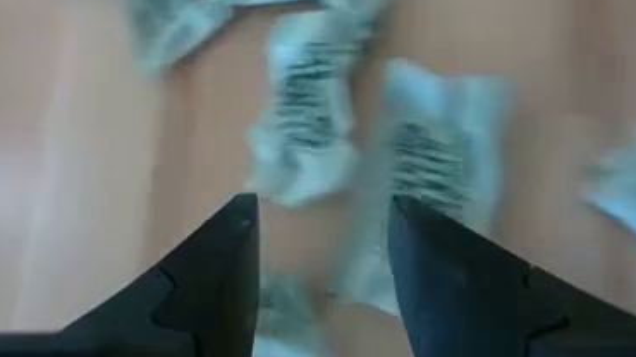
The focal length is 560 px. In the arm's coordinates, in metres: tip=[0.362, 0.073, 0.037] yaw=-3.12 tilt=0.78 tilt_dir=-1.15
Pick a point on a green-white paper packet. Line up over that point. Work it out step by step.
Green-white paper packet: at (432, 162)
Spot straight below the gripper: (357, 237)
Error right in the image ≈ 0.019 m
Error up in the image ≈ 0.016 m
Image right, in the arm's axes = (cos(yaw), sin(yaw)) = (cos(-3.12), sin(-3.12)) = (-1.000, -0.022)
Image up, in the arm's axes = (-sin(yaw), cos(yaw)) = (0.022, -1.000)
Move = error right × image right + error up × image up = 0.019 × (-1.000, -0.022) + 0.016 × (0.022, -1.000) = (-0.019, -0.016) m
Goal = tip + move = (0.362, 0.073) + (-0.019, -0.016) = (0.343, 0.057) m
Distance to move = √((-0.019)² + (-0.016)²) = 0.025 m
Already lined up (within 0.02 m)? 0.025 ≥ 0.02, so no
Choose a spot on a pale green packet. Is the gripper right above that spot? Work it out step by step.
Pale green packet: at (291, 333)
Spot straight below the gripper: (357, 237)
Error right in the image ≈ -0.018 m
Error up in the image ≈ -0.022 m
Image right, in the arm's axes = (cos(yaw), sin(yaw)) = (cos(-3.12), sin(-3.12)) = (-1.000, -0.022)
Image up, in the arm's axes = (-sin(yaw), cos(yaw)) = (0.022, -1.000)
Move = error right × image right + error up × image up = -0.018 × (-1.000, -0.022) + (-0.022) × (0.022, -1.000) = (0.018, 0.022) m
Goal = tip + move = (0.362, 0.073) + (0.018, 0.022) = (0.380, 0.095) m
Distance to move = √(0.018² + 0.022²) = 0.028 m
Lined up (within 0.02 m)? 0.028 ≥ 0.02, so no
